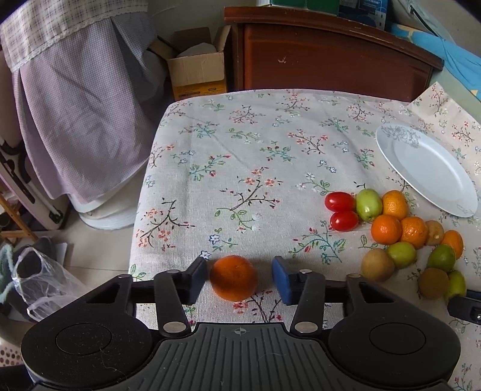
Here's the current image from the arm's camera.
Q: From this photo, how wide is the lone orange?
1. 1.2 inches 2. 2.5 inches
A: 1.
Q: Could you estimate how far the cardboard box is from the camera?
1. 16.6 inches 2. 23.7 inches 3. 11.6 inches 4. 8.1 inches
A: 1.
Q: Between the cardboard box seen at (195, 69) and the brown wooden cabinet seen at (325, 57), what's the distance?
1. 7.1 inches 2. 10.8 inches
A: 2.
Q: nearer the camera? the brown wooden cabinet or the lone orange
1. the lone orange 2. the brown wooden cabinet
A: 1.
